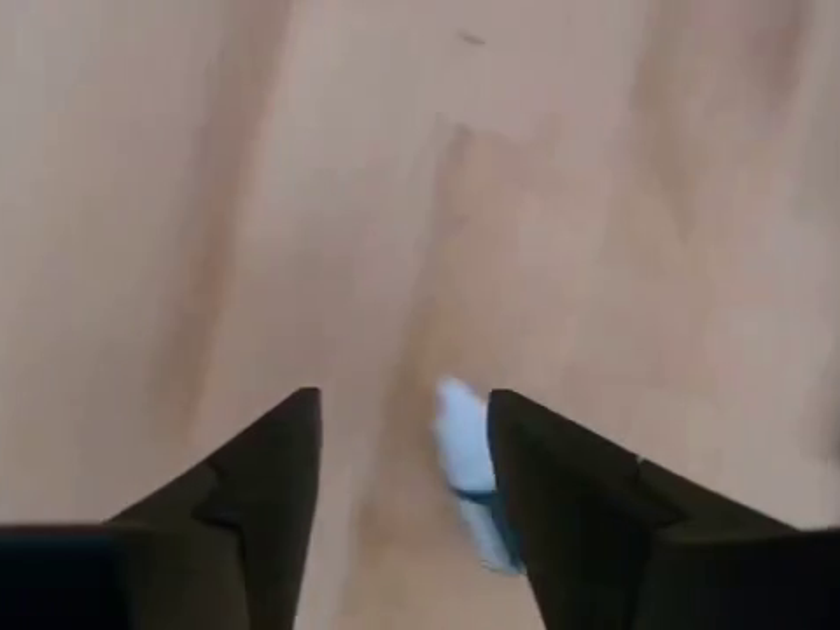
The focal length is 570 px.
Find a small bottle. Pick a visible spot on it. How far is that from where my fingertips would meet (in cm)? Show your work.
Where the fingertips would meet: at (408, 419), depth ≈ 11.0 cm
Small bottle: at (462, 408), depth ≈ 15.0 cm
Forward = object depth - fingertip depth = 15.0 - 11.0 = 4.0 cm
Right of the fingertips ≈ 1.8 cm
Down from the fingertips ≈ 0.4 cm
Total distance = sqrt(forward^2 + right^2 + down^2) = sqrt(4.0^2 + 1.8^2 + 0.4^2) = 4.4 cm
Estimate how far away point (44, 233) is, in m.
0.131
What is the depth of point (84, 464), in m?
0.136
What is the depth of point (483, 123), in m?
0.146
